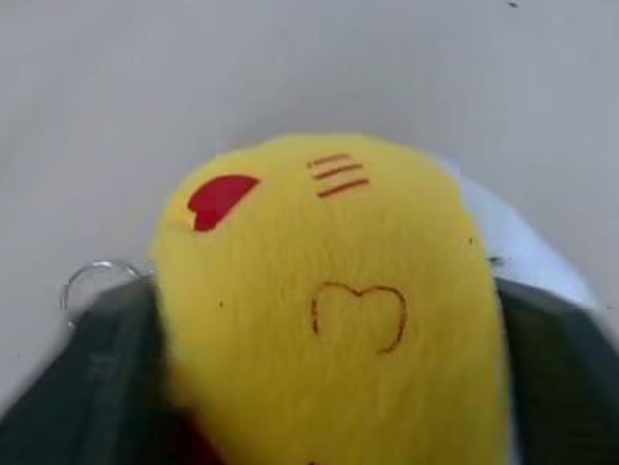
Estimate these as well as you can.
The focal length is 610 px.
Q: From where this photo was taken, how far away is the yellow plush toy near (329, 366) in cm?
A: 7 cm.
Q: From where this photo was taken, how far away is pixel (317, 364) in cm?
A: 7 cm.
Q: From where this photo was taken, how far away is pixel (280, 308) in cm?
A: 8 cm.
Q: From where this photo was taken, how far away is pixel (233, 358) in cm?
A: 7 cm.
